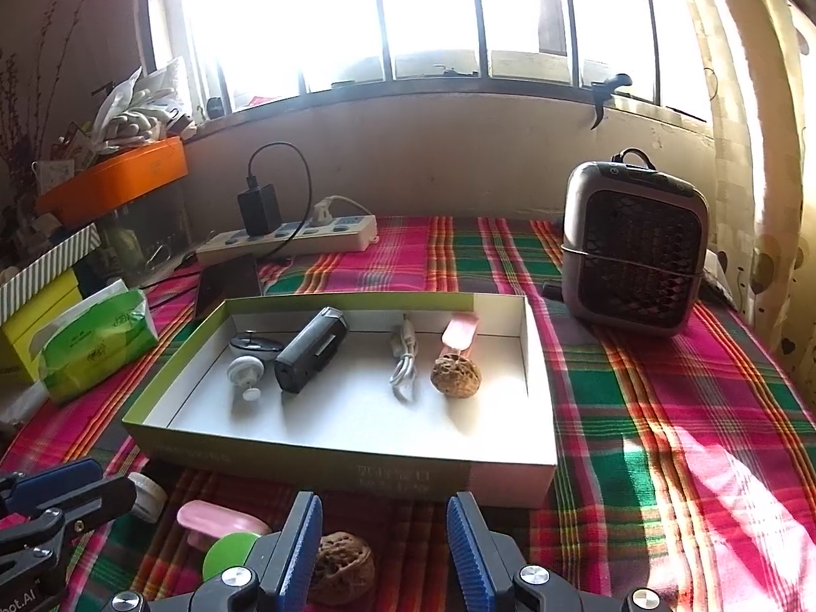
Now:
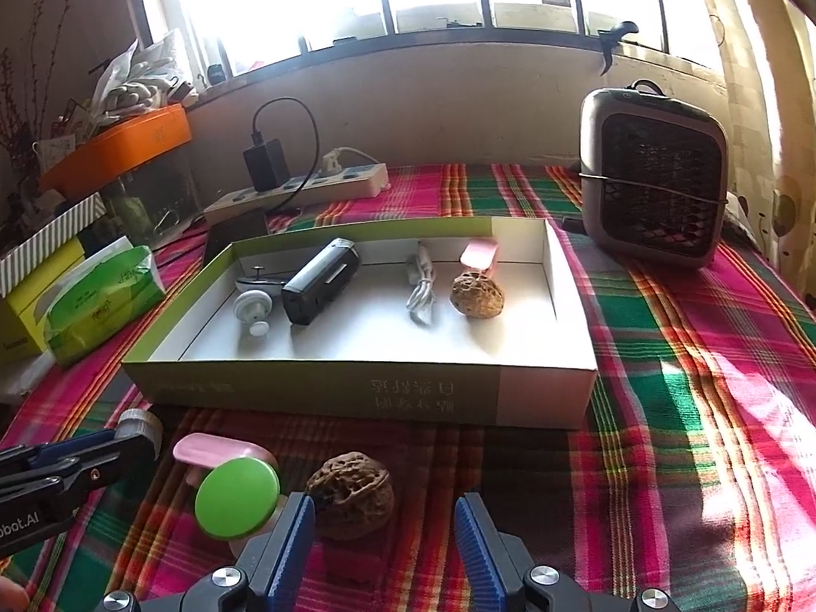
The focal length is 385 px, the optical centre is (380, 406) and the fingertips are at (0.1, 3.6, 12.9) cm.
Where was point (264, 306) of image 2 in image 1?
[256, 372]
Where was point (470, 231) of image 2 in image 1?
[453, 305]
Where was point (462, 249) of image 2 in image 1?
[444, 325]
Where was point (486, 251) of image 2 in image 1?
[466, 329]
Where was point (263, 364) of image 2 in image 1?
[258, 444]
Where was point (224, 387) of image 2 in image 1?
[221, 457]
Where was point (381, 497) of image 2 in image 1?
[364, 571]
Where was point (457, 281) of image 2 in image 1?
[438, 363]
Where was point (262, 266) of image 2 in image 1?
[254, 328]
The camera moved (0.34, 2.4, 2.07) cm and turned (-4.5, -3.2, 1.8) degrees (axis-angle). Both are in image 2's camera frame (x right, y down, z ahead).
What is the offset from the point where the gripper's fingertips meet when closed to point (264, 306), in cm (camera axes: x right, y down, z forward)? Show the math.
Same point in image 1: (256, 372)
Lens distortion: too large to triangulate
Depth ≈ 23.6 cm
Right of the camera ≈ -7.5 cm
Down from the camera ≈ -6.5 cm
From the fingertips = (right, down, depth) - fingertips = (-7.5, -6.5, 23.6) - (0.1, 3.6, 12.9) = (-7.6, -10.1, 10.7) cm
Between the fingers? no
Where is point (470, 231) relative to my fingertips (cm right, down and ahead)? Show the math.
Same point in image 1: (453, 305)
Lens distortion: too large to triangulate
Depth ≈ 23.4 cm
Right of the camera ≈ 6.0 cm
Down from the camera ≈ -11.8 cm
From the fingertips = (right, down, depth) - fingertips = (6.0, -11.8, 23.4) - (0.1, 3.6, 12.9) = (5.9, -15.4, 10.5) cm
Between the fingers? no
